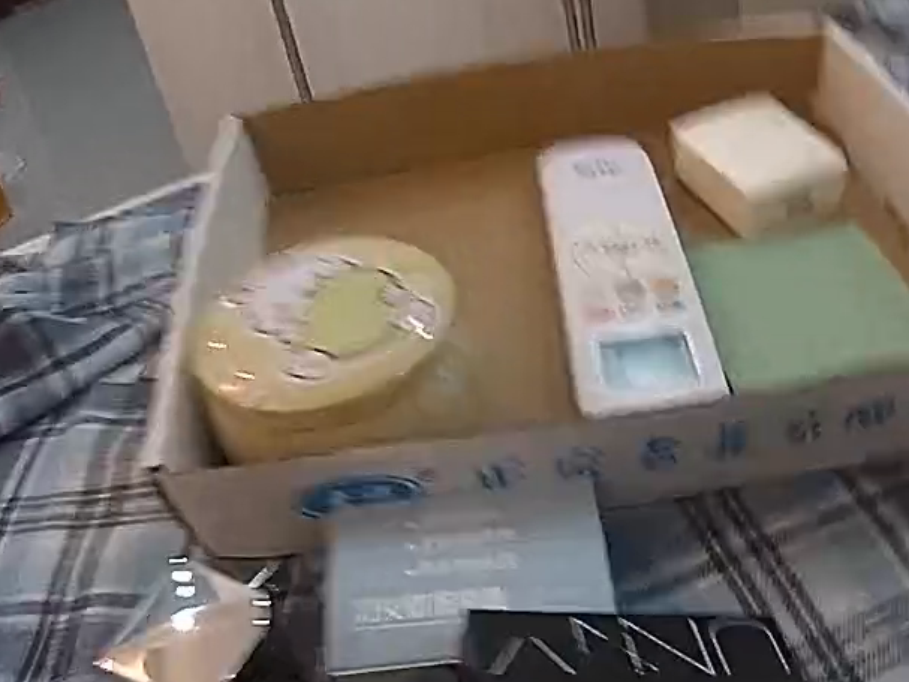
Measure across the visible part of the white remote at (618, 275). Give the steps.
Real size ~ 4.1 cm
Edge pixels: (557, 285), (689, 264)
Apparent size = sqrt((689 - 557)**2 + (285 - 264)**2) = 134 px
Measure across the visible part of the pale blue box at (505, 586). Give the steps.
Real size ~ 6.3 cm
Edge pixels: (324, 612), (609, 572)
Apparent size = sqrt((609 - 324)**2 + (612 - 572)**2) = 288 px
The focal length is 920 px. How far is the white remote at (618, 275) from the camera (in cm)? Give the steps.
Depth = focal length * real size / apparent size = 920 * 4.1 / 134 = 28.1 cm
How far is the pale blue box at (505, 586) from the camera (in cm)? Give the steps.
Depth = focal length * real size / apparent size = 920 * 6.3 / 288 = 20.1 cm
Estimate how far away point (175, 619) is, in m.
0.185
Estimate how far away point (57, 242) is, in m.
0.370
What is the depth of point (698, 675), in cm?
16.8
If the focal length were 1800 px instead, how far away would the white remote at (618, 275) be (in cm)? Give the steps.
Depth = focal length * real size / apparent size = 1800 * 4.1 / 134 = 55.1 cm
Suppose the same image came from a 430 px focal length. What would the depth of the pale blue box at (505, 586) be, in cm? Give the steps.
Depth = focal length * real size / apparent size = 430 * 6.3 / 288 = 9.4 cm
